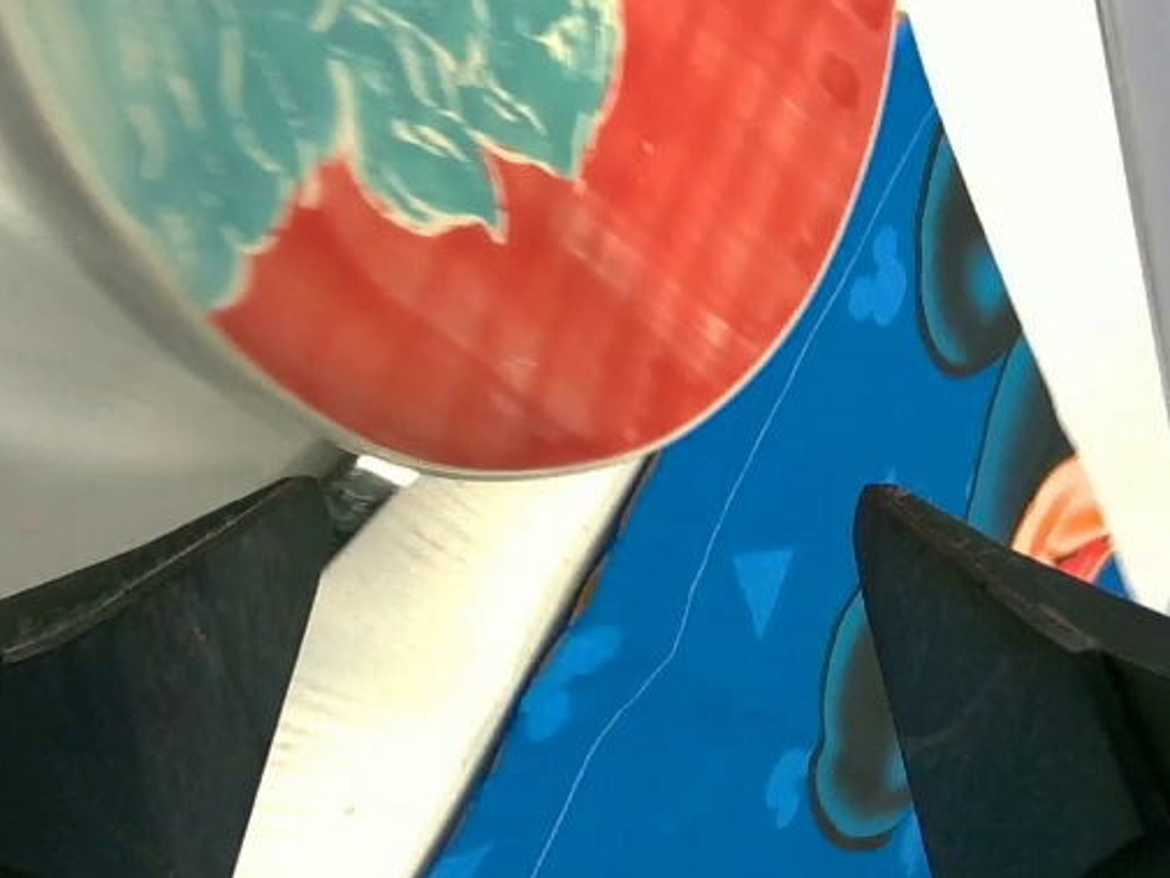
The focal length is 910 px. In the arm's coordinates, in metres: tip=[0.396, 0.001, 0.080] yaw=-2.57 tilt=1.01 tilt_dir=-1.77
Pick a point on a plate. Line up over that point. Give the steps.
Plate: pixel (480, 128)
Spot straight below the gripper: (461, 459)
Offset right in the picture ≈ 0.018 m
Offset up in the picture ≈ 0.062 m
Picture right, in the arm's axes = (cos(yaw), sin(yaw)) = (cos(-2.57), sin(-2.57)) = (-0.841, -0.541)
Picture up, in the arm's axes = (-sin(yaw), cos(yaw)) = (0.541, -0.841)
Move = offset right × picture right + offset up × picture up = 0.018 × (-0.841, -0.541) + 0.062 × (0.541, -0.841) = (0.018, -0.062) m
New position = tip + move = (0.396, 0.001) + (0.018, -0.062) = (0.414, -0.061) m
Length of the move = √(0.018² + (-0.062)²) = 0.065 m
Lined up before moving (within 0.02 m)? 0.065 ≥ 0.02, so no
